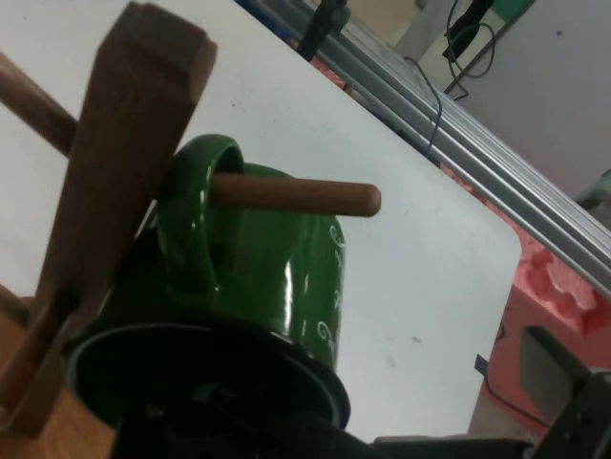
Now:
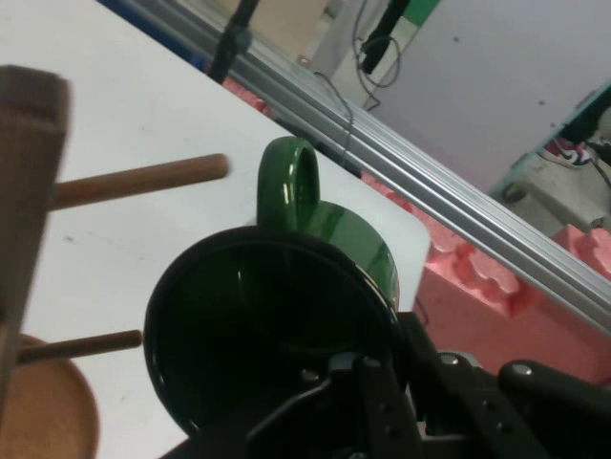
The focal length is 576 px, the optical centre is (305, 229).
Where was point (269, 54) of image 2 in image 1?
[359, 34]
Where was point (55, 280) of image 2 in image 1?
hidden
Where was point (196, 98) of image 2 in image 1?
[286, 76]
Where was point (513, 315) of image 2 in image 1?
[586, 332]
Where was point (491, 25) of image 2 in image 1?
[602, 20]
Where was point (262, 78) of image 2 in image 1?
[349, 60]
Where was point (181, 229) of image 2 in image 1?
hidden
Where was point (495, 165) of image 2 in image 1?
[585, 172]
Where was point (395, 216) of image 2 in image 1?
[486, 220]
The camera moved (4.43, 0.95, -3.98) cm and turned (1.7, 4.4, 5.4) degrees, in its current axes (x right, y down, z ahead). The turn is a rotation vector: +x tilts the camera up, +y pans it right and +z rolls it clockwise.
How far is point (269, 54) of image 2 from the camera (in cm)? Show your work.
Same point in image 1: (359, 34)
Lens distortion: small
With the camera's turn undone = (359, 34) rotated by (-1.7, -4.4, -5.4) degrees = (297, 51)
Parallax in x = 297 - 269 = 28 px
Pixels from centre = 297 - 305 = -8 px
Depth = (focal length * move right - pixels from centre * move ahead) / parallax = (576 * 4.43 - (-8) * (-3.98)) / 28 = (2551.68 - 31.84) / 28 = 2519.84 / 28 = 90.0 cm
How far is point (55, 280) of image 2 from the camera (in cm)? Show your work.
Same point in image 1: hidden, so can't triangulate
Depth ≈ 48.6 cm
